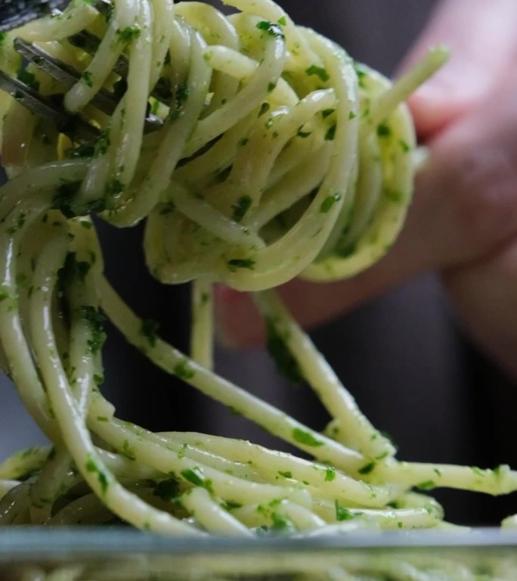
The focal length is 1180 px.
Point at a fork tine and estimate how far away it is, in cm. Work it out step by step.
Location: (72, 78)
Edge pixels: (14, 43), (156, 129)
Apparent size = √((156 − 14)² + (129 − 43)²) = 166 px
Real size ≈ 1.8 cm
Distance from the camera = focal length × real size / apparent size = 1180 × 1.8 / 166 = 12.8 cm
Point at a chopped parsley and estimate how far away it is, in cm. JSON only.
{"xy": [282, 354], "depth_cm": 15.7}
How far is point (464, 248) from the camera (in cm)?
19.5
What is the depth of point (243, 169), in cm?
13.2
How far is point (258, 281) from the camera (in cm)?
13.6
